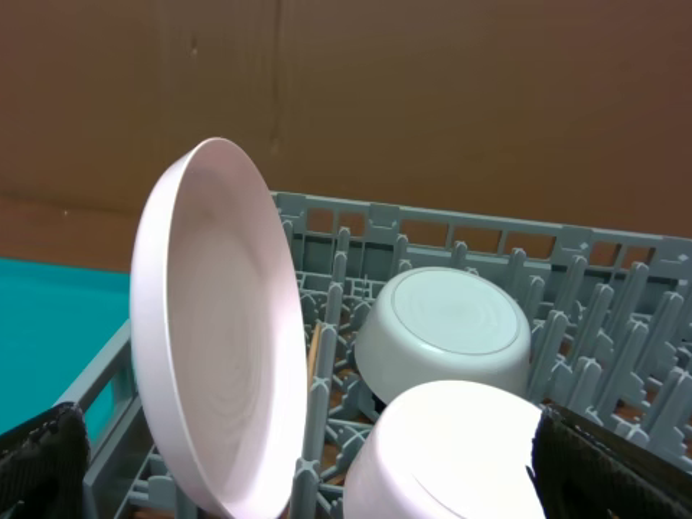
### Hey, which is nearer the camera, point column 55, row 75 or point column 562, row 421? Reply in plain English.
In the depth comparison of point column 55, row 75 and point column 562, row 421, the closer one is point column 562, row 421.

### Who is nearer to the camera, point column 307, row 114 or point column 160, row 237? Reply in plain English.
Depth-wise, of point column 307, row 114 and point column 160, row 237, the nearer is point column 160, row 237.

### In this photo, does point column 130, row 51 lie less than 330mm from the point the shot was taken from?
No

### What distance separates point column 327, row 160 from the camera? In mm, please. Reply in plain English.
Point column 327, row 160 lies at roughly 585mm from the camera.

### Work out how far point column 562, row 421 is from point column 100, row 105. In mm, please. Reply in plain English.
Measured in 3D, the distance from point column 562, row 421 to point column 100, row 105 is 647mm.

